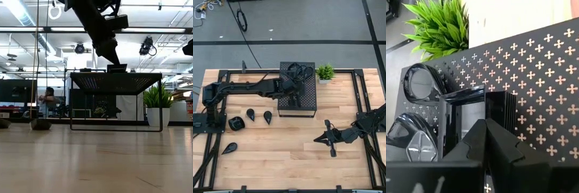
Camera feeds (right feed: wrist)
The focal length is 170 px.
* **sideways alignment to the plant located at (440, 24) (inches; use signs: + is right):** -2.2
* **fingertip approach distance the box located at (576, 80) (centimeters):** 3.8
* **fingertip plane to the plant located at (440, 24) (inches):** 7.4
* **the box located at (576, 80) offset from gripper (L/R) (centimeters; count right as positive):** 7.4
